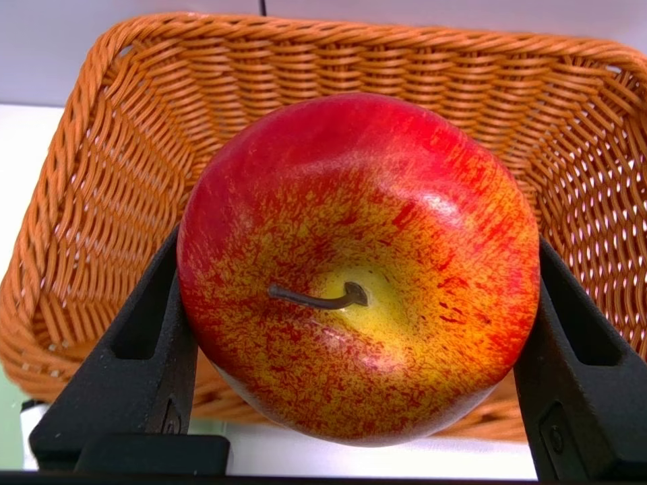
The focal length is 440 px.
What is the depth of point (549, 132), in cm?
24.7
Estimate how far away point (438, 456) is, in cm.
23.1
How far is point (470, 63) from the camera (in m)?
0.224
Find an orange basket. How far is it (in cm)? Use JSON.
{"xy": [570, 105], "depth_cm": 23.2}
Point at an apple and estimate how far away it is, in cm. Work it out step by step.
Position in the image: (357, 248)
Opposite edges: (211, 160), (503, 377)
Size in pixels = √((503 - 211)² + (377 - 160)²) = 364 px
True size ≈ 6.7 cm
Distance = focal length · true size / size in pixels = 440 · 6.7 / 364 = 8.1 cm
